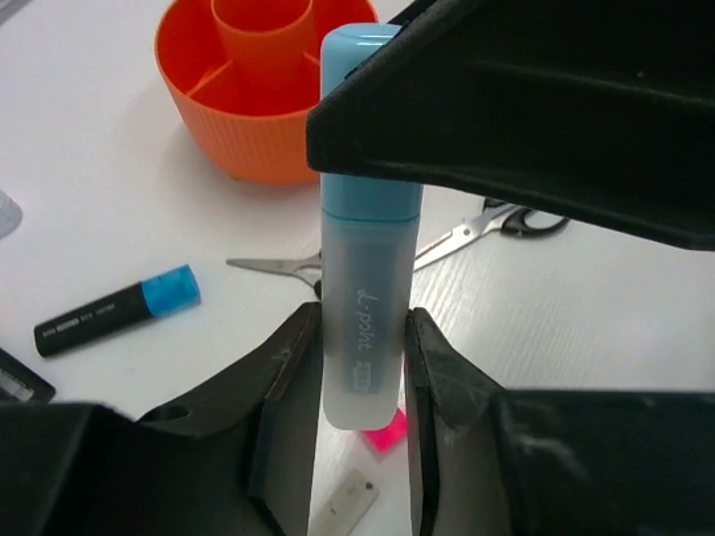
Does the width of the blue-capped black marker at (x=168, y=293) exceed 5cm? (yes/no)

No.

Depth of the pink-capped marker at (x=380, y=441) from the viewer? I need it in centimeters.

30.9cm.

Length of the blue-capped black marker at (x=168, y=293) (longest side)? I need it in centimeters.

10.5cm.

